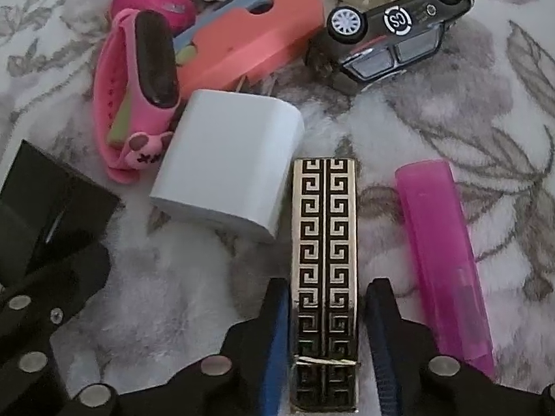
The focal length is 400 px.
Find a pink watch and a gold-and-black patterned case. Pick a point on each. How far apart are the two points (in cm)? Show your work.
Pink watch: pixel (135, 90), depth ≈ 12.2 cm
Gold-and-black patterned case: pixel (324, 247), depth ≈ 11.9 cm
Offset in the image plane ≈ 8.1 cm
Depth offset = 12.2 - 11.9 = 0.3 cm
Distance = √(offset in the image plane² + depth offset²) = √(8.1² + 0.3²) = 8.1 cm
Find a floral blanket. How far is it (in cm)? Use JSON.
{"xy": [513, 130], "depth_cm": 14.2}
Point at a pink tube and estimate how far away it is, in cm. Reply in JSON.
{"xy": [441, 260], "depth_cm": 12.0}
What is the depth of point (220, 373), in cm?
7.5
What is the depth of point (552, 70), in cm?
15.0
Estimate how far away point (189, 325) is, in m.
0.126
